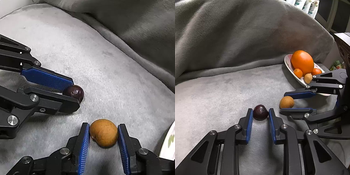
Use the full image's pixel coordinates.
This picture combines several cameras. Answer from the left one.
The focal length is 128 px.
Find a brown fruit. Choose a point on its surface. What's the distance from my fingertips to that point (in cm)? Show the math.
Where the fingertips would meet: at (103, 129), depth ≈ 12.9 cm
Brown fruit: at (103, 135), depth ≈ 10.6 cm
Ahead = object depth - fingertip depth = 10.6 - 12.9 = -2.3 cm
Right of the fingertips ≈ 0.0 cm
Down from the fingertips ≈ -0.1 cm
Straight-line distance = √(ahead² + right² + down²) = √((-2.3)² + 0.0² + (-0.1)²) = 2.3 cm
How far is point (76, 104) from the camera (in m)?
0.120
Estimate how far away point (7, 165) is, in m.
0.088
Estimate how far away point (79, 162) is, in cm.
7.2
